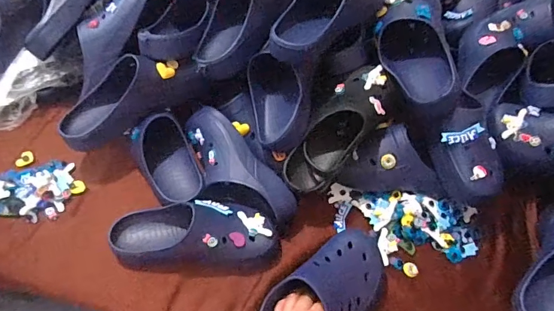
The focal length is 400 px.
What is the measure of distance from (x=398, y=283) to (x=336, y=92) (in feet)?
1.105

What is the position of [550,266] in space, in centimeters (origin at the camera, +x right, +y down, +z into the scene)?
(40.8, 16.6, 60.4)

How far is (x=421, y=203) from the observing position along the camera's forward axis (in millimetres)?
723

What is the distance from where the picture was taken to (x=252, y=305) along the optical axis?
0.617m

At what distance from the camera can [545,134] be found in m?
0.685

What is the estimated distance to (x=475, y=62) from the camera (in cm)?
79.2

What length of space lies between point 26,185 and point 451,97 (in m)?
0.739

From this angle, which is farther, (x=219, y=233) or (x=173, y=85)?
(x=173, y=85)

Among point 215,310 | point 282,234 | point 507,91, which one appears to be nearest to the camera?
point 215,310

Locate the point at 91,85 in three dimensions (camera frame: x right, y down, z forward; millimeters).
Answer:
(-341, -129, 741)

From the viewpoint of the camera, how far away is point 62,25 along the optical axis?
774 mm

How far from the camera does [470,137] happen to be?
0.654m

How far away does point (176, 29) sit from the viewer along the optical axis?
0.752 metres

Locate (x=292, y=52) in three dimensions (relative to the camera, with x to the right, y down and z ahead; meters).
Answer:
(0.025, -0.163, 0.644)

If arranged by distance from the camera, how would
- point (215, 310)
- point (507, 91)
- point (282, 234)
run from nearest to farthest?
1. point (215, 310)
2. point (282, 234)
3. point (507, 91)

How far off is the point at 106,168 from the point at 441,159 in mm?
607

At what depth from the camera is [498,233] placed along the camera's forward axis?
0.718m

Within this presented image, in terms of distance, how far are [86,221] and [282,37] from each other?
0.455 metres

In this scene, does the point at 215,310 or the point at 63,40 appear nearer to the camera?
the point at 215,310

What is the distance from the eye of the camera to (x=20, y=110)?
79.0 cm

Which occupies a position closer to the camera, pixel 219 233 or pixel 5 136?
pixel 219 233

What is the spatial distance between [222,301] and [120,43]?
0.492 metres

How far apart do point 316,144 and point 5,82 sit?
0.626m
